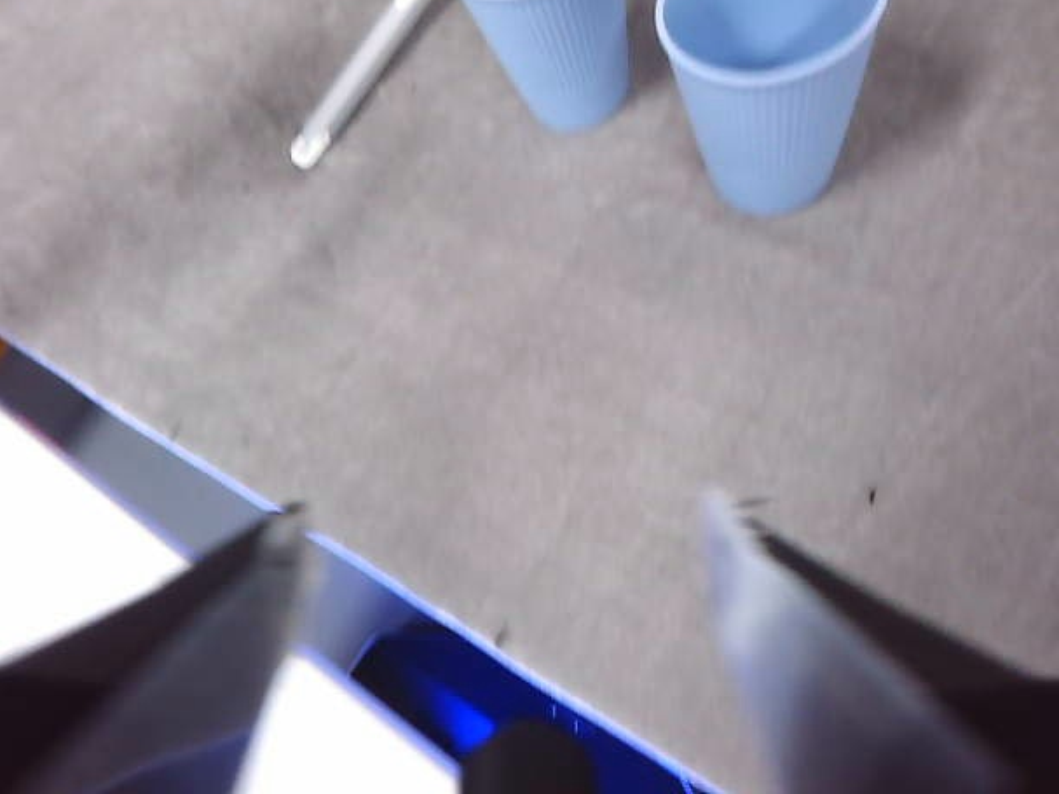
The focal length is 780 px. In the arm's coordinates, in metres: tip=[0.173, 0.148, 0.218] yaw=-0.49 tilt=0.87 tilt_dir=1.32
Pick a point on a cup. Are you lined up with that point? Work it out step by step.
Cup: pixel (775, 88)
Going straight down, the gripper lands at: (650, 666)
Offset right in the picture ≈ 0.068 m
Offset up in the picture ≈ 0.174 m
Picture right, in the arm's axes = (cos(yaw), sin(yaw)) = (cos(-0.49), sin(-0.49)) = (0.882, -0.471)
Picture up, in the arm's axes = (-sin(yaw), cos(yaw)) = (0.471, 0.882)
Move = offset right × picture right + offset up × picture up = 0.068 × (0.882, -0.471) + 0.174 × (0.471, 0.882) = (0.142, 0.121) m
Goal = tip + move = (0.173, 0.148) + (0.142, 0.121) = (0.315, 0.269) m
Length of the move = √(0.142² + 0.121²) = 0.187 m
Lined up (within 0.02 m)? 0.187 ≥ 0.02, so no
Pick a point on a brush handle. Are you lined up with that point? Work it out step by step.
Brush handle: pixel (363, 70)
Going straight down, the gripper lands at: (650, 666)
Offset right in the picture ≈ -0.147 m
Offset up in the picture ≈ 0.344 m
Picture right, in the arm's axes = (cos(yaw), sin(yaw)) = (cos(-0.49), sin(-0.49)) = (0.882, -0.471)
Picture up, in the arm's axes = (-sin(yaw), cos(yaw)) = (0.471, 0.882)
Move = offset right × picture right + offset up × picture up = -0.147 × (0.882, -0.471) + 0.344 × (0.471, 0.882) = (0.032, 0.373) m
Goal = tip + move = (0.173, 0.148) + (0.032, 0.373) = (0.205, 0.521) m
Length of the move = √(0.032² + 0.373²) = 0.374 m
Lined up (within 0.02 m)? 0.374 ≥ 0.02, so no
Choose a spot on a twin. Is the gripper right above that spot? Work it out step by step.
Twin: pixel (552, 35)
Going straight down, the gripper lands at: (650, 666)
Offset right in the picture ≈ -0.016 m
Offset up in the picture ≈ 0.257 m
Picture right, in the arm's axes = (cos(yaw), sin(yaw)) = (cos(-0.49), sin(-0.49)) = (0.882, -0.471)
Picture up, in the arm's axes = (-sin(yaw), cos(yaw)) = (0.471, 0.882)
Move = offset right × picture right + offset up × picture up = -0.016 × (0.882, -0.471) + 0.257 × (0.471, 0.882) = (0.107, 0.234) m
Goal = tip + move = (0.173, 0.148) + (0.107, 0.234) = (0.280, 0.382) m
Length of the move = √(0.107² + 0.234²) = 0.257 m
Lined up (within 0.02 m)? 0.257 ≥ 0.02, so no
